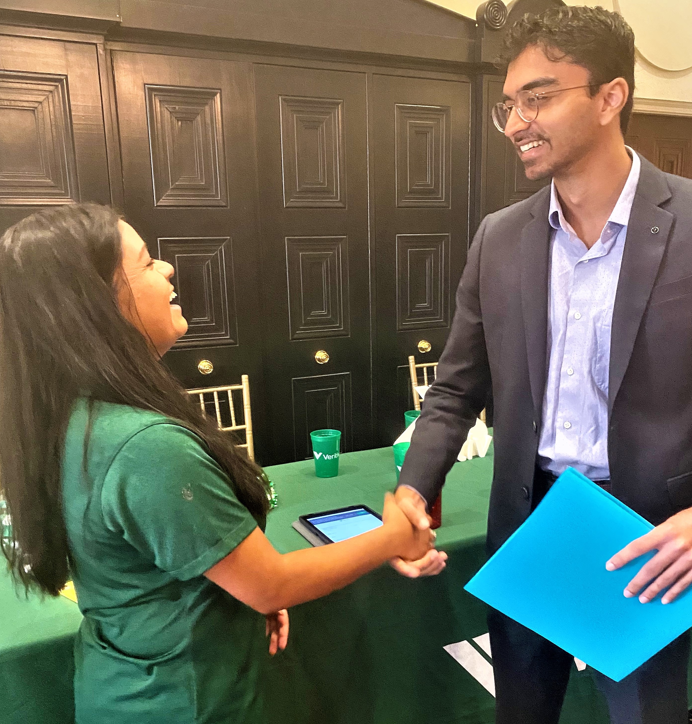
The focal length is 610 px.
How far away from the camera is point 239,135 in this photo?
8.88ft

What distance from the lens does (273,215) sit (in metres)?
2.83

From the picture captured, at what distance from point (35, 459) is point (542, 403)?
33.3 inches

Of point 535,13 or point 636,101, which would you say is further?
point 636,101

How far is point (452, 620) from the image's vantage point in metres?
1.41

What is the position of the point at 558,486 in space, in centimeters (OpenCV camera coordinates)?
(31, 18, 89)

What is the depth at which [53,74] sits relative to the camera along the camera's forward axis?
2.38 meters

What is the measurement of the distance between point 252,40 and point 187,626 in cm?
247

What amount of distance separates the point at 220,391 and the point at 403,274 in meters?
1.09

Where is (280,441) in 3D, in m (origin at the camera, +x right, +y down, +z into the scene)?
(-0.32, 0.40, 3.04)

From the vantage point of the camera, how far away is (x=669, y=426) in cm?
103

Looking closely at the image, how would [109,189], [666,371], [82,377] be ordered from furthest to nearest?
[109,189] → [666,371] → [82,377]

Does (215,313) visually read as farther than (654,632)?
Yes

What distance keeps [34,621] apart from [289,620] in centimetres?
45

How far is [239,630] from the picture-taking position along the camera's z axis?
2.96 ft

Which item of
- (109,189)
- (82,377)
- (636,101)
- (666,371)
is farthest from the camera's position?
(636,101)

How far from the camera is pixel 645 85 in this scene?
11.8 ft

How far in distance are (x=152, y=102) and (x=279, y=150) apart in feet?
1.87

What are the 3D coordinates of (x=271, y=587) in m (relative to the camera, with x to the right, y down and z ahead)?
(-0.10, 0.31, 0.85)

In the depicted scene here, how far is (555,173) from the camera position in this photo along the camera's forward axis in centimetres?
113

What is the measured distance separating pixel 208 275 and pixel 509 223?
181 centimetres

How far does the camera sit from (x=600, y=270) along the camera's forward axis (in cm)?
109

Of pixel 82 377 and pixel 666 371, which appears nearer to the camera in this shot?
pixel 82 377
